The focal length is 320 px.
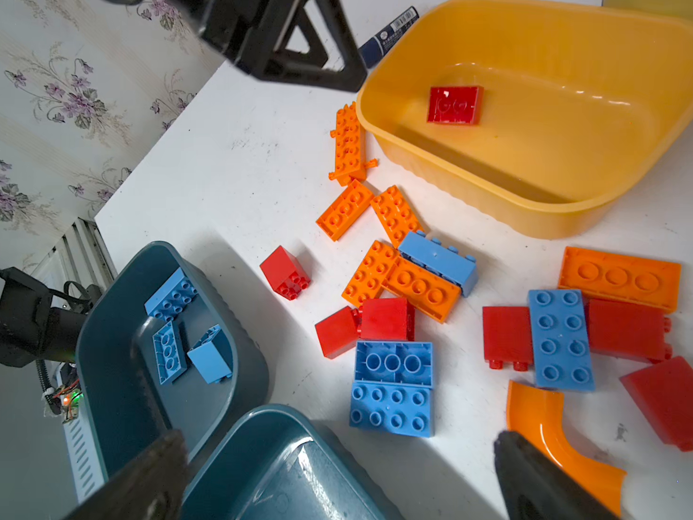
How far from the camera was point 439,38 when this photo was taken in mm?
346

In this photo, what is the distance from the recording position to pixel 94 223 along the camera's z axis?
2.057 ft

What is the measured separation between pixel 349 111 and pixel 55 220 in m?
0.631

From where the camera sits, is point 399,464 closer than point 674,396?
No

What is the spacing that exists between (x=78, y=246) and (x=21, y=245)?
0.400 ft

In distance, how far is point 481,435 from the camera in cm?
23.2

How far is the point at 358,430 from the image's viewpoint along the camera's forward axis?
26.7 cm

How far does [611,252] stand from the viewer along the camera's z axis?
24.5 cm

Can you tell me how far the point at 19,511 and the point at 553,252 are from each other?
670mm

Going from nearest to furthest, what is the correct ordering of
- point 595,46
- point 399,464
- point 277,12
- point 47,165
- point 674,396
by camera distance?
point 277,12 → point 674,396 → point 399,464 → point 595,46 → point 47,165

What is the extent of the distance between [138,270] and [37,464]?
28.7 cm

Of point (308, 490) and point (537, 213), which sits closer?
point (537, 213)

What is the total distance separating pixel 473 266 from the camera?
0.250 meters

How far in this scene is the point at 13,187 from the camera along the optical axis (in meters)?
0.554

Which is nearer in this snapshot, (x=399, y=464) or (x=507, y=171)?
(x=399, y=464)

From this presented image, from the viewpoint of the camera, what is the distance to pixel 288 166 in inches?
16.88

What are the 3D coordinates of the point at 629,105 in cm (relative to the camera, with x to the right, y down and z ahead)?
(23.6, -12.1, 27.4)

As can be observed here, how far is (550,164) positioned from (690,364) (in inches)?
6.53

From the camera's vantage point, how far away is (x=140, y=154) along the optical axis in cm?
66.1

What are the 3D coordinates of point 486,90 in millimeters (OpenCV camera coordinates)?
(147, -166, 341)

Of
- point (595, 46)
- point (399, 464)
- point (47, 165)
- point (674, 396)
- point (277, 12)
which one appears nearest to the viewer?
point (277, 12)

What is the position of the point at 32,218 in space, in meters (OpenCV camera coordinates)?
(-0.601, -0.074, 0.591)

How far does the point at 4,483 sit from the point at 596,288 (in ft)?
2.381
